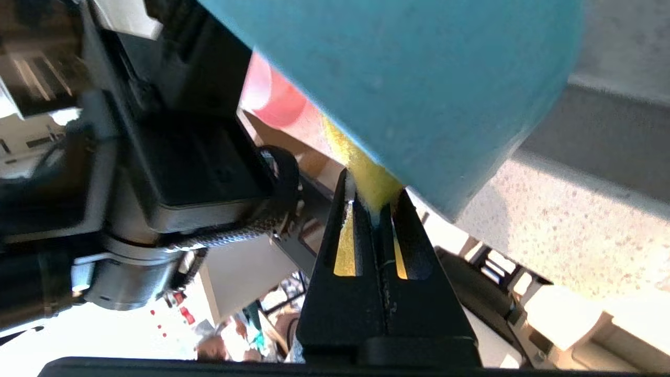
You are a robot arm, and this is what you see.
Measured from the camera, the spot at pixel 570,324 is 1.010 m away.
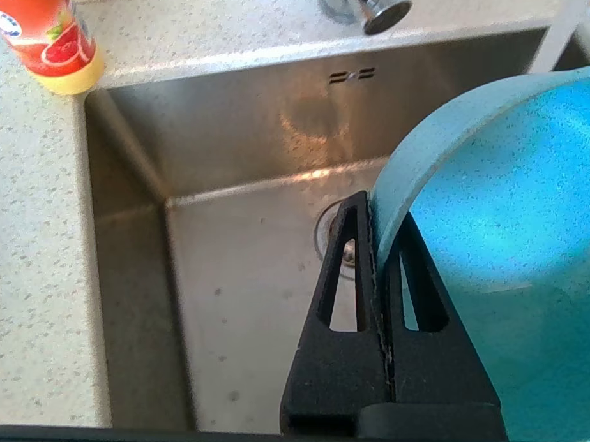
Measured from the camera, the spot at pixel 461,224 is 0.160 m away.
